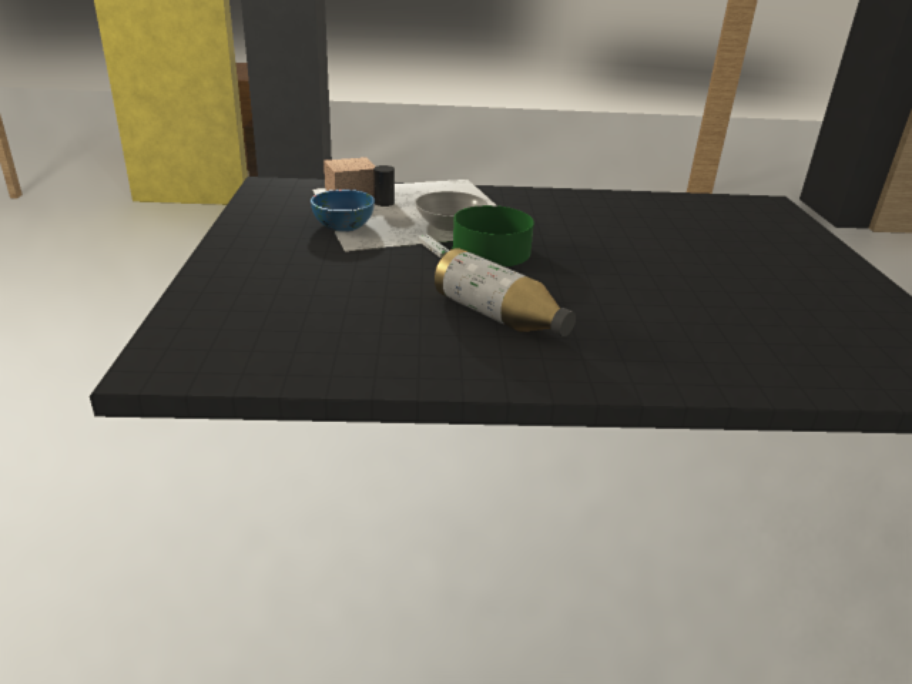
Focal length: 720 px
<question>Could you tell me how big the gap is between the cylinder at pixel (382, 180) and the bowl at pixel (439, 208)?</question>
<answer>around 6.3 centimeters</answer>
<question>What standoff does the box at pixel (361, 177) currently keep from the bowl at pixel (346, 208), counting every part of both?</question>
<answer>around 5.4 centimeters</answer>
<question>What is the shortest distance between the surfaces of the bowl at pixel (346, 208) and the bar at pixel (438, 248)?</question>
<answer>around 8.2 centimeters</answer>
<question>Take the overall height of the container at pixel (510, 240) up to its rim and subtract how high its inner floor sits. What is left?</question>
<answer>around 4.5 centimeters</answer>
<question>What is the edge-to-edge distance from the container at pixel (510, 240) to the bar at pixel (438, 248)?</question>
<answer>around 0.8 centimeters</answer>
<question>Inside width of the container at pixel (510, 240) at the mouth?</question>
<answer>around 11.2 centimeters</answer>
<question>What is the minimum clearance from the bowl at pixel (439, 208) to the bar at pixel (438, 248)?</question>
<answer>around 2.9 centimeters</answer>
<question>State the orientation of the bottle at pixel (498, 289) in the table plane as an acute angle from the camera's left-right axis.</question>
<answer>around 44 deg</answer>
